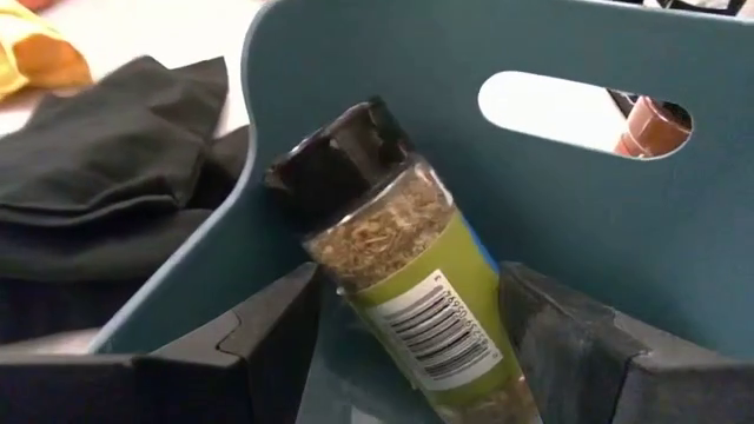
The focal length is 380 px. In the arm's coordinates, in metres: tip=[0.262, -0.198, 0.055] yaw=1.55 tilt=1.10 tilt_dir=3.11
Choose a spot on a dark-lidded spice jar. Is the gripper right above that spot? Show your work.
Dark-lidded spice jar: at (405, 271)
Spot straight below the gripper: (414, 282)
Error right in the picture ≈ -0.004 m
Error up in the picture ≈ -0.005 m, ignoring height (the point only appears above the landing spot because of the viewpoint)
Picture right, in the arm's axes = (cos(yaw), sin(yaw)) = (cos(1.55), sin(1.55)) = (0.021, 1.000)
Picture up, in the arm's axes = (-sin(yaw), cos(yaw)) = (-1.000, 0.021)
Move = error right * picture right + error up * picture up = -0.004 * (0.021, 1.000) + (-0.005) * (-1.000, 0.021) = (0.005, -0.004) m
New position = tip + move = (0.262, -0.198) + (0.005, -0.004) = (0.267, -0.202) m
Distance to move = sqrt(0.005^2 + (-0.004)^2) = 0.006 m
Lined up (within 0.02 m)? 0.006 < 0.02, so yes
